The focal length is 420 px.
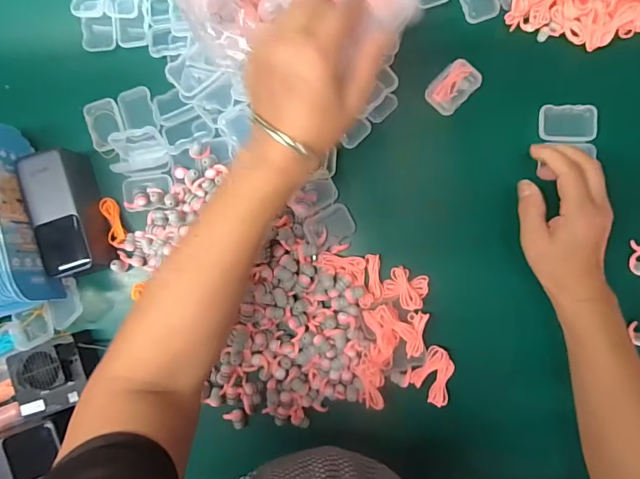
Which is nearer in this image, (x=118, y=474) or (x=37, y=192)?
(x=118, y=474)

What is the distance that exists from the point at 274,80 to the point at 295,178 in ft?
0.21

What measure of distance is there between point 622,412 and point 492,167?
1.084 feet

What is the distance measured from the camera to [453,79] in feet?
1.43

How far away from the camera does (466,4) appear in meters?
0.44

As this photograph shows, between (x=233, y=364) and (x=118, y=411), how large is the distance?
0.544 ft

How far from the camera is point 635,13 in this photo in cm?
40.8

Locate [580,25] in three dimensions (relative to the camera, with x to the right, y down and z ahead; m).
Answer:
(0.268, -0.220, 0.427)

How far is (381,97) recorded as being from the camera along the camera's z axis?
1.387 feet

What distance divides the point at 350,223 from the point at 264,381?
0.626ft

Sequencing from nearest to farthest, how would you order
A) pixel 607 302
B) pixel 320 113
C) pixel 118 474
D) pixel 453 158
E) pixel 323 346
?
pixel 118 474
pixel 320 113
pixel 607 302
pixel 323 346
pixel 453 158

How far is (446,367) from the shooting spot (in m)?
0.43

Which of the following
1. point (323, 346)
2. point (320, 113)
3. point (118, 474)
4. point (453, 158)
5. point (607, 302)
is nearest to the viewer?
point (118, 474)

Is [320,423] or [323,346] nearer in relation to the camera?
[323,346]

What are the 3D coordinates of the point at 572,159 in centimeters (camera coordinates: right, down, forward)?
(21.3, -6.8, 35.1)

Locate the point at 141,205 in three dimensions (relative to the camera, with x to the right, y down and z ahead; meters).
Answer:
(-0.196, -0.038, 0.456)

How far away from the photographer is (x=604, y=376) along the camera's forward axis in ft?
1.10

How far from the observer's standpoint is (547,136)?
43.1cm

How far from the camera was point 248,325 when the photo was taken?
0.42 meters

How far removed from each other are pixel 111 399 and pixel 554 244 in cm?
35.5

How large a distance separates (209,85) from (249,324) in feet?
0.82

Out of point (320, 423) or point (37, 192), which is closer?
point (37, 192)

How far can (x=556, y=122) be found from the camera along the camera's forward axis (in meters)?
0.43
